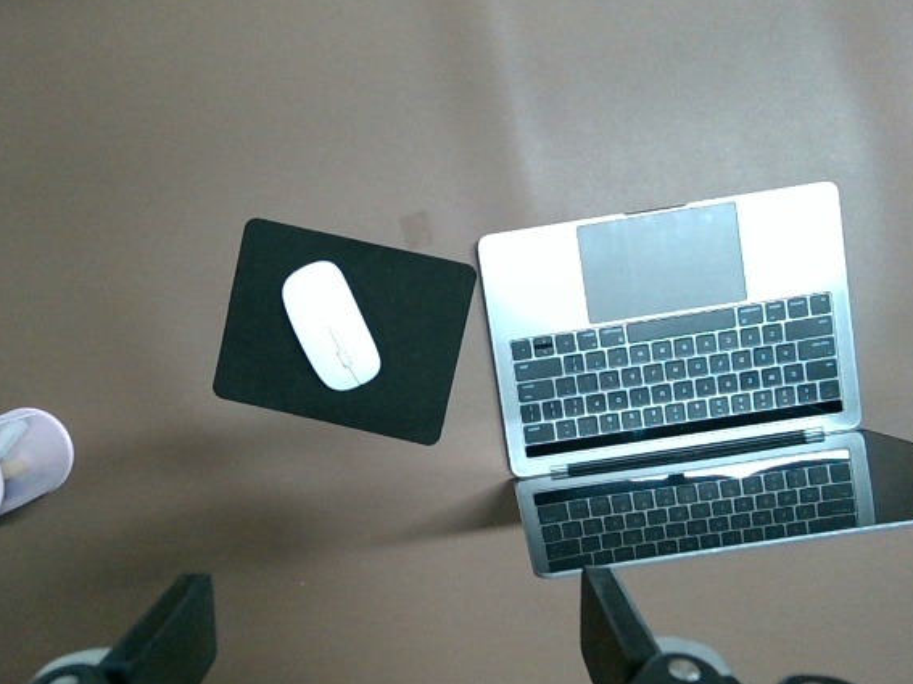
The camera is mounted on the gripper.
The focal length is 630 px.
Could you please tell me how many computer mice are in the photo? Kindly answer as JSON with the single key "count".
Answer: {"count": 1}
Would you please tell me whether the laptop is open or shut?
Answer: The laptop is open.
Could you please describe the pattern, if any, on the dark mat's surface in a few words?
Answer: Plain black, with no pattern
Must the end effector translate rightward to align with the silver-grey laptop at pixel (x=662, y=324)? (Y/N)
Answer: Y
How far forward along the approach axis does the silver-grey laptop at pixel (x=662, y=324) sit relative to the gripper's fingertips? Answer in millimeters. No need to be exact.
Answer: 368mm
